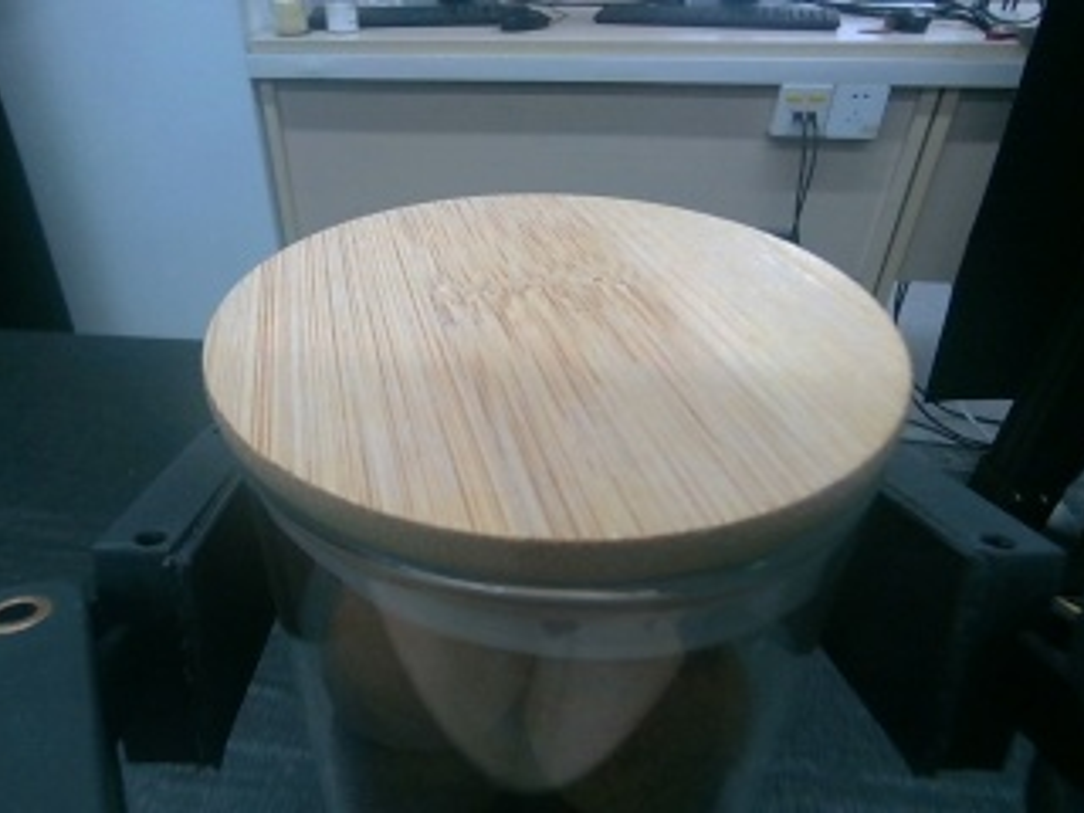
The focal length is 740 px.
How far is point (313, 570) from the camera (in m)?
0.065
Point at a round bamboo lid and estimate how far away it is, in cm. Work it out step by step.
Location: (560, 391)
Endpoints: (211, 391), (906, 391)
Size in the image = 906 - 211 = 695 px
True size: about 6.4 cm
Distance from the camera = focal length * true size / size in the image = 740 * 6.4 / 695 = 6.8 cm
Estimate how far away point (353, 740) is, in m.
0.076
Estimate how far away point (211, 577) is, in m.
0.074
